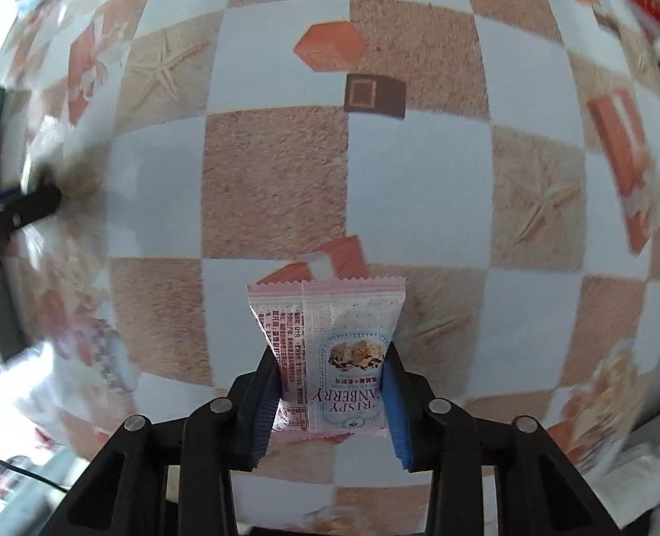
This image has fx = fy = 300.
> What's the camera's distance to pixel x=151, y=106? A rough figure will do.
Roughly 6 inches.
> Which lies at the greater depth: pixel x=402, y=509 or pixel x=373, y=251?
Pixel x=402, y=509 is the more distant one.
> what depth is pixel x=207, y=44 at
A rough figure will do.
That's 5 inches.
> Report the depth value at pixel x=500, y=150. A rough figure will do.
I'd estimate 5 inches.
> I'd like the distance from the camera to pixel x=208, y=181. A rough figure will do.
The depth is 6 inches.
